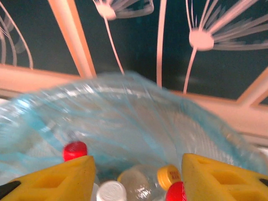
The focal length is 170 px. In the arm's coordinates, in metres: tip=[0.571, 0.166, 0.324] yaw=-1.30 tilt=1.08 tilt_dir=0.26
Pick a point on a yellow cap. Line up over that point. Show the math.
Yellow cap: pixel (168, 175)
Going straight down, the gripper lands at: (136, 195)
Offset right in the image: about 0.042 m
Offset up in the image: about 0.020 m
Image right, in the arm's axes = (cos(yaw), sin(yaw)) = (cos(-1.30), sin(-1.30)) = (0.267, -0.964)
Image up, in the arm's axes = (-sin(yaw), cos(yaw)) = (0.964, 0.267)
Move = offset right * image right + offset up * image up = 0.042 * (0.267, -0.964) + 0.020 * (0.964, 0.267) = (0.030, -0.035) m
Target = tip + move = (0.571, 0.166) + (0.030, -0.035) = (0.601, 0.131) m
Length of the move = sqrt(0.030^2 + (-0.035)^2) = 0.046 m
Lined up before the move (within 0.02 m)? 0.046 >= 0.02, so no
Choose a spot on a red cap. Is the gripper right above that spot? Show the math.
Red cap: pixel (75, 150)
Going straight down, the gripper lands at: (136, 195)
Offset right in the image: about -0.074 m
Offset up in the image: about 0.044 m
Image right, in the arm's axes = (cos(yaw), sin(yaw)) = (cos(-1.30), sin(-1.30)) = (0.267, -0.964)
Image up, in the arm's axes = (-sin(yaw), cos(yaw)) = (0.964, 0.267)
Move = offset right * image right + offset up * image up = -0.074 * (0.267, -0.964) + 0.044 * (0.964, 0.267) = (0.023, 0.083) m
Target = tip + move = (0.571, 0.166) + (0.023, 0.083) = (0.594, 0.249) m
Length of the move = sqrt(0.023^2 + 0.083^2) = 0.086 m
Lined up (within 0.02 m)? 0.086 >= 0.02, so no
